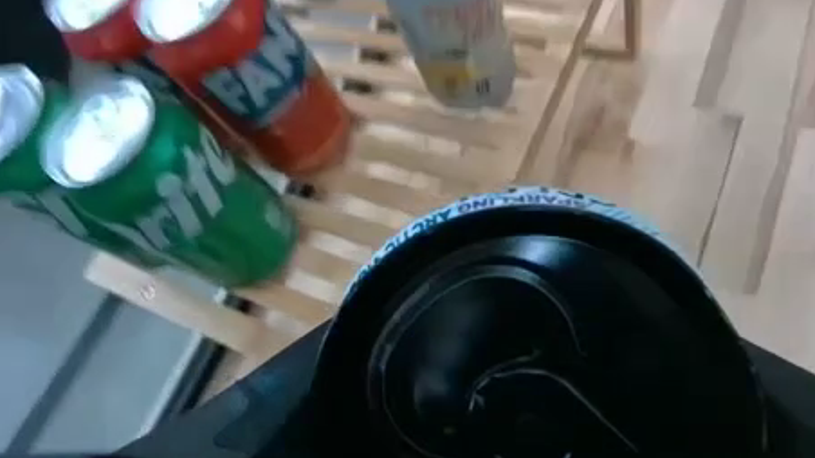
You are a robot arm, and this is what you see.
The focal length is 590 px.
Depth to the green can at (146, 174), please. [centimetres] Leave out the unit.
24.5
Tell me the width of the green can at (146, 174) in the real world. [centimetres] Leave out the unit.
6.1
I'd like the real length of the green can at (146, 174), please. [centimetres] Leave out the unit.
12.5
